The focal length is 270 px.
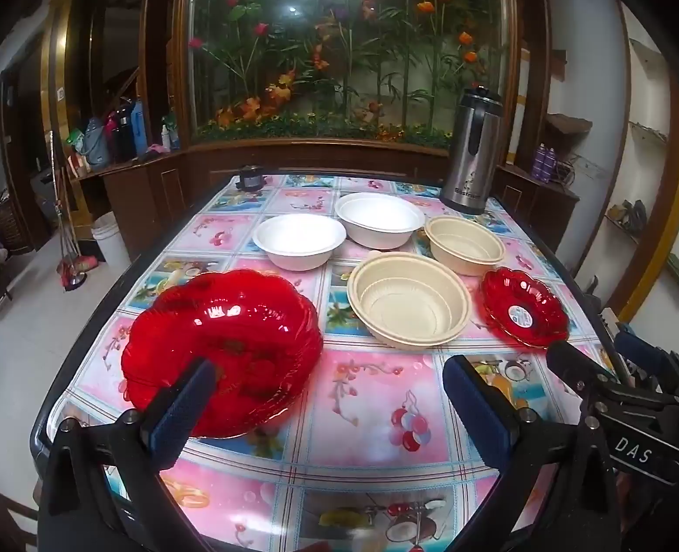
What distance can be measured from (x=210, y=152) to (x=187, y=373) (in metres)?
1.513

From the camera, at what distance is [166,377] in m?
0.208

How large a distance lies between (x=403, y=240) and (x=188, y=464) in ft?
1.331

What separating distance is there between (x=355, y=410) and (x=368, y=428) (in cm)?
2.2

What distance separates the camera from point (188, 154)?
4.074 feet

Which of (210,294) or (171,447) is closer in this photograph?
(171,447)

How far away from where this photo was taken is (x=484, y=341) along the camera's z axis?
296mm

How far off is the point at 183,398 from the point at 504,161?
167.9 cm

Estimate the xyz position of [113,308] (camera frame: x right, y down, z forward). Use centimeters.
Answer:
(-33.4, 4.8, 29.4)

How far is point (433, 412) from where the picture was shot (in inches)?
8.87

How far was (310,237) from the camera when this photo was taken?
416mm

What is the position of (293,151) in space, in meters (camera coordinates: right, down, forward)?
(-0.233, -0.645, 1.276)

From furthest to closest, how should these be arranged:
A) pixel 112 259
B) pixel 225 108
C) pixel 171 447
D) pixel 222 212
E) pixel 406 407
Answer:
pixel 112 259 → pixel 225 108 → pixel 222 212 → pixel 406 407 → pixel 171 447

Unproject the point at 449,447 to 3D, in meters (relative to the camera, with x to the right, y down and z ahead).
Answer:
(0.102, 0.155, 0.193)

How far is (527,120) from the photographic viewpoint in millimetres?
1148

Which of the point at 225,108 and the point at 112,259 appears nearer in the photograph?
the point at 225,108

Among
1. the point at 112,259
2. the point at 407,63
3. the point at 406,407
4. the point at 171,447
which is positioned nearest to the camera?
the point at 171,447

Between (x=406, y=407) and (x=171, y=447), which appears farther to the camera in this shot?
(x=406, y=407)

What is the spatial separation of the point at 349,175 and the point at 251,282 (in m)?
0.526

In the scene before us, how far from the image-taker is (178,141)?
120.1cm

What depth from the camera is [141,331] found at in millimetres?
222

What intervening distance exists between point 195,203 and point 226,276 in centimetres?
39.3

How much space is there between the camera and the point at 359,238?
42.0cm
